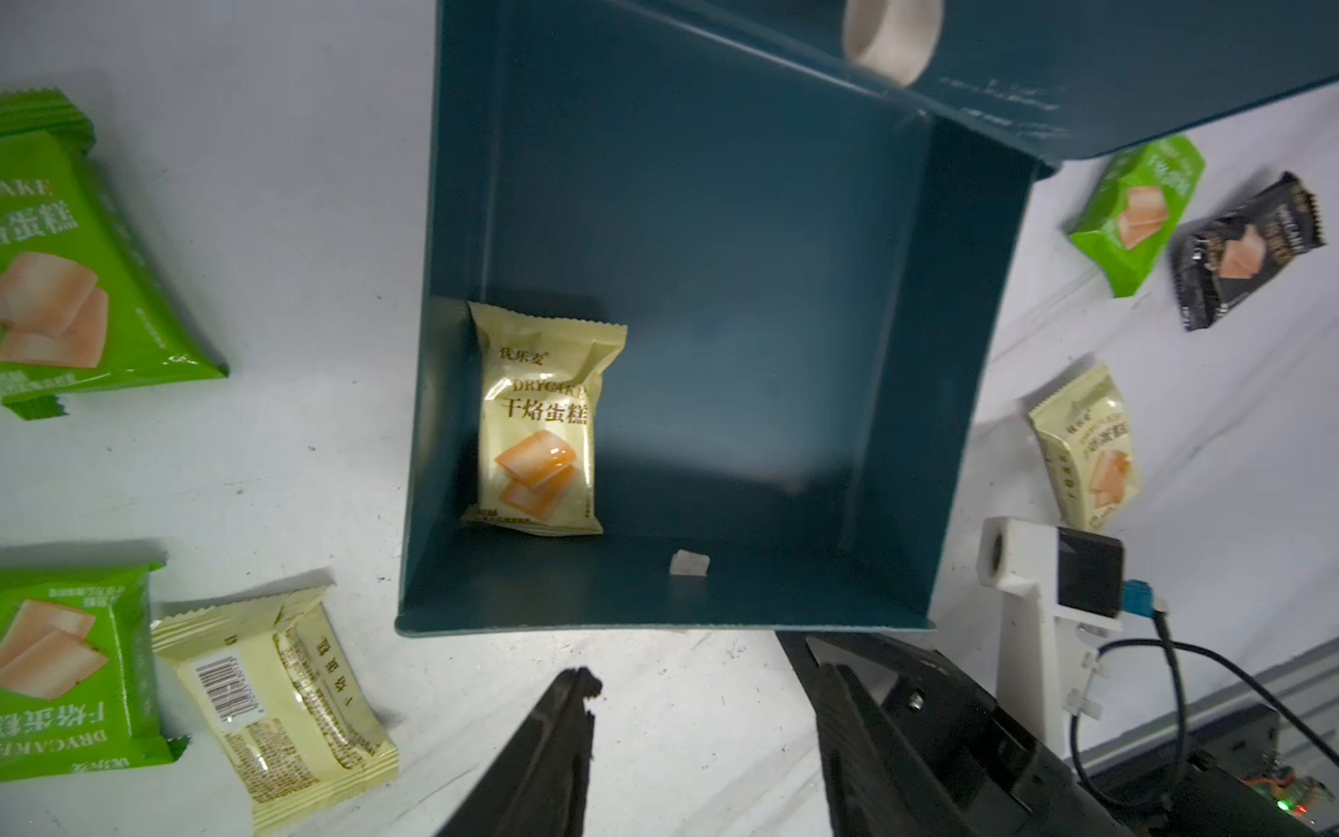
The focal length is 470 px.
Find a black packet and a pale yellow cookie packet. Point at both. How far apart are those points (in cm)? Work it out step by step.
Black packet: pixel (1238, 251), depth ≈ 24.7 cm
Pale yellow cookie packet: pixel (1081, 423), depth ≈ 25.1 cm
Difference in the image plane ≈ 11.8 cm
Depth difference = 25.1 - 24.7 = 0.4 cm
Straight-line distance = √(difference in the image plane² + depth difference²) = √(11.8² + 0.4²) = 11.8 cm
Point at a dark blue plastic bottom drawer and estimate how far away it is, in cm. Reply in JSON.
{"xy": [681, 184], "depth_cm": 18.5}
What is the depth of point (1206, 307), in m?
0.255
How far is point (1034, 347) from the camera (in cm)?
24.6
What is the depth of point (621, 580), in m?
0.170
